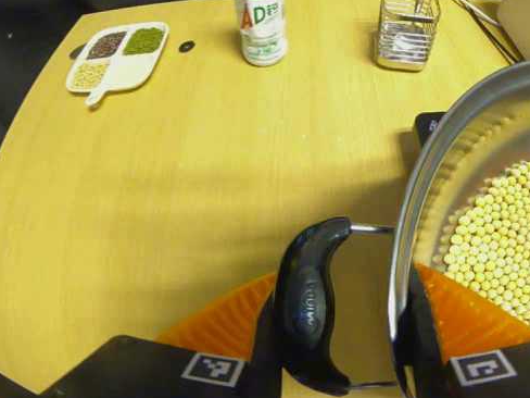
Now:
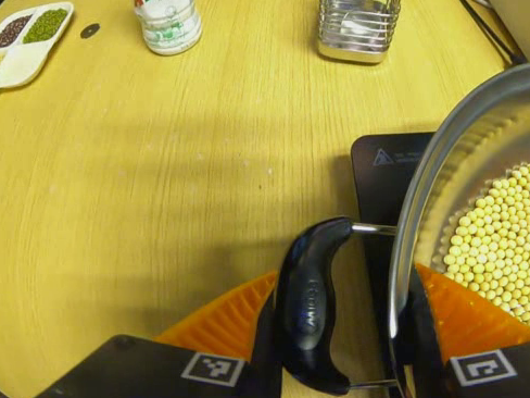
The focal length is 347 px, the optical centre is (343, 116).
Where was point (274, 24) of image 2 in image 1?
[341, 42]
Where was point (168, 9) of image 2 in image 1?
[271, 30]
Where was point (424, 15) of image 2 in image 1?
[450, 33]
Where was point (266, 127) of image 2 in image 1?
[350, 114]
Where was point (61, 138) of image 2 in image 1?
[182, 127]
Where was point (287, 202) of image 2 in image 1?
[372, 161]
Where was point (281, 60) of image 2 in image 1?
[350, 69]
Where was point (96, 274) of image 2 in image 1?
[229, 221]
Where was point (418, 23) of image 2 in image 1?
[447, 39]
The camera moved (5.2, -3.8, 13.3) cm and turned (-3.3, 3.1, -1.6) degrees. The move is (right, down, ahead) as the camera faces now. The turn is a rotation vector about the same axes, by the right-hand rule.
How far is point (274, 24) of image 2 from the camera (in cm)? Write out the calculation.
Match in image 1: (341, 42)
Lens distortion: too large to triangulate
Estimated depth ≈ 38.2 cm
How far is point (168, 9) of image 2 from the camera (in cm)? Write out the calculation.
Match in image 1: (271, 30)
Lens distortion: too large to triangulate
Estimated depth ≈ 28.9 cm
